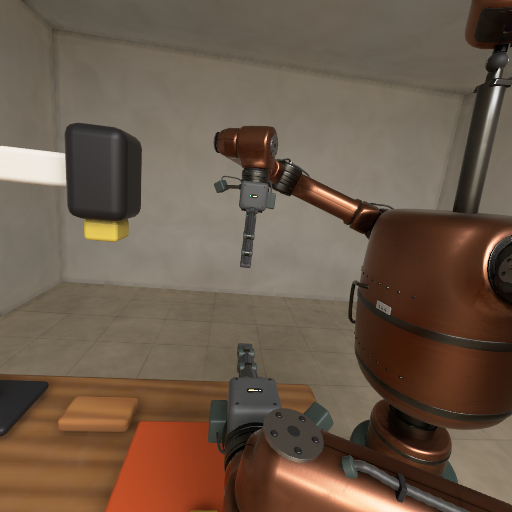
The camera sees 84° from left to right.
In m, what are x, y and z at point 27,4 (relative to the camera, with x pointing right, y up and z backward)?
(-2.012, 2.214, -2.503)

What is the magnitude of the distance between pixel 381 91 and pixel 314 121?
848 mm

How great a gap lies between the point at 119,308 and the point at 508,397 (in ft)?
9.98

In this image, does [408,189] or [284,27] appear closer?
[284,27]

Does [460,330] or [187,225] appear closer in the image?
[460,330]

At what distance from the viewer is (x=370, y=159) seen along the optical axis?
11.370 feet

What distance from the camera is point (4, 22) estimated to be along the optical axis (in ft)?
7.55

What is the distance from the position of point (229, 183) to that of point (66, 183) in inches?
117.83

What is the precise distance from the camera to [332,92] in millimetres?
3253

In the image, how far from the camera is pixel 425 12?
2.04 m

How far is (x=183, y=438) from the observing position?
489mm

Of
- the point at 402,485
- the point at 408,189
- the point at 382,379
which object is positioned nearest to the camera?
the point at 402,485

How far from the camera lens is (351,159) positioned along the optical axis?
344.5 centimetres

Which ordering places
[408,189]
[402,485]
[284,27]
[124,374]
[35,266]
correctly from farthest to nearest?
[408,189]
[35,266]
[284,27]
[124,374]
[402,485]

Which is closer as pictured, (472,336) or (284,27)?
(472,336)

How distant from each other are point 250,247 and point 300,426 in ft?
1.56

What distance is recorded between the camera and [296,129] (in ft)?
10.86

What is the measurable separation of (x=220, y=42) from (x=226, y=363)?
9.806ft

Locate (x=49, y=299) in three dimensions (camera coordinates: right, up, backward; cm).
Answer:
(-214.8, -45.2, -295.7)

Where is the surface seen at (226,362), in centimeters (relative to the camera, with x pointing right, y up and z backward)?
(-23.1, -83.2, -222.2)

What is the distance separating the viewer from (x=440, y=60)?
267.1 cm

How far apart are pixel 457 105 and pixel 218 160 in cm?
293.9

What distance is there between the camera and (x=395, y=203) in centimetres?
362.2
